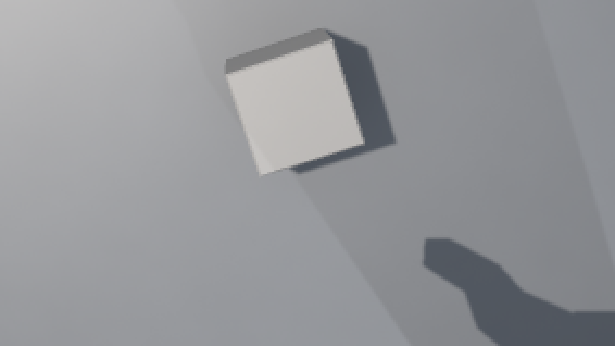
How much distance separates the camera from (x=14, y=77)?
0.326 meters

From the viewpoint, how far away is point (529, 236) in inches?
14.53

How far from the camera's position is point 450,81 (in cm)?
34.5

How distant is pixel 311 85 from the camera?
297 millimetres

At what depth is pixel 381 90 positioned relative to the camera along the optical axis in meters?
0.344

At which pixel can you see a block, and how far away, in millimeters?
[294, 101], 298 millimeters

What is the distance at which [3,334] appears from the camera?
36.0 cm
